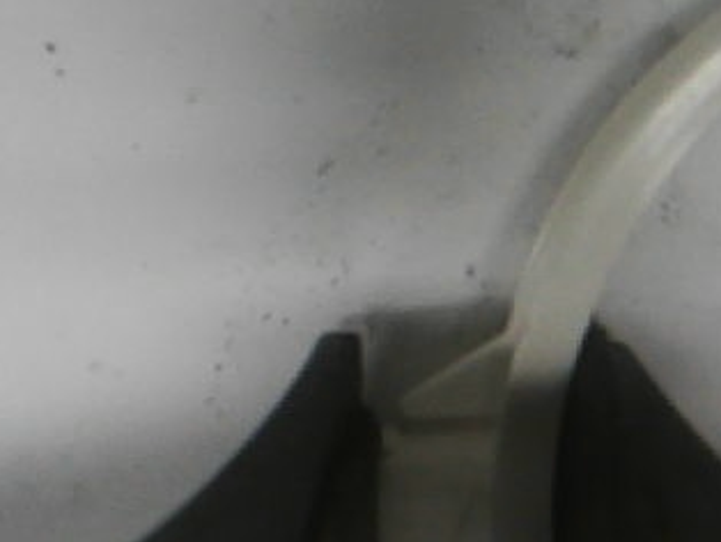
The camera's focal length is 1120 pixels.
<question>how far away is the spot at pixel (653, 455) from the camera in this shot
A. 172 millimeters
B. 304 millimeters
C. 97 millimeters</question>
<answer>C. 97 millimeters</answer>
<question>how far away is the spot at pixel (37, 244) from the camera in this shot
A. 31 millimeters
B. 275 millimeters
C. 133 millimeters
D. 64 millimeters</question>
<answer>C. 133 millimeters</answer>
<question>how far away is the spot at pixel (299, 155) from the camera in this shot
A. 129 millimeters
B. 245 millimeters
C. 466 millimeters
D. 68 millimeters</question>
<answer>A. 129 millimeters</answer>
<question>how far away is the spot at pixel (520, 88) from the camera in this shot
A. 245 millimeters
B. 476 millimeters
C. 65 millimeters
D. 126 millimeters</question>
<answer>D. 126 millimeters</answer>
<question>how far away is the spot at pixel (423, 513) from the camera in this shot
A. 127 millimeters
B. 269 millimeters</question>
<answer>A. 127 millimeters</answer>
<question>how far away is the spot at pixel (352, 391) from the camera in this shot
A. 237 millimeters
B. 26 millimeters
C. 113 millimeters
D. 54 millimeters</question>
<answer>C. 113 millimeters</answer>
